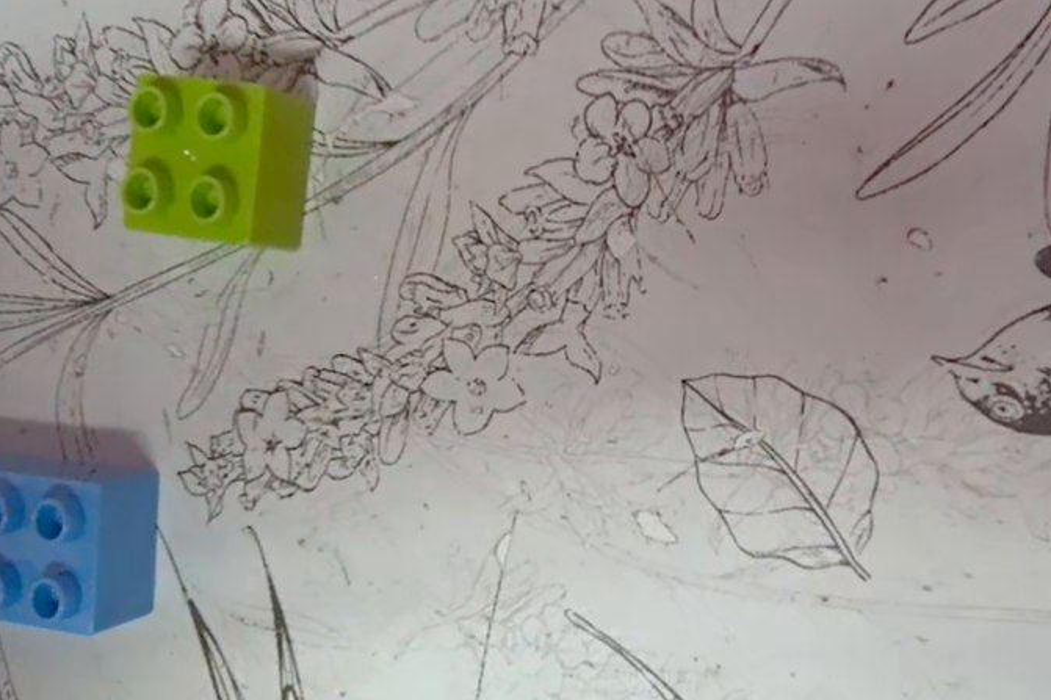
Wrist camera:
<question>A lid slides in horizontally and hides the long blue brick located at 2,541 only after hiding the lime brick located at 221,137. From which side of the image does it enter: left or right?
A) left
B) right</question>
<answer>B</answer>
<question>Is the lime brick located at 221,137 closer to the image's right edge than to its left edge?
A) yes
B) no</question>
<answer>B</answer>
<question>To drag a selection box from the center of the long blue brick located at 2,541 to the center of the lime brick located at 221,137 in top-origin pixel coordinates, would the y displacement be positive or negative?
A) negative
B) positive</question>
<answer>A</answer>
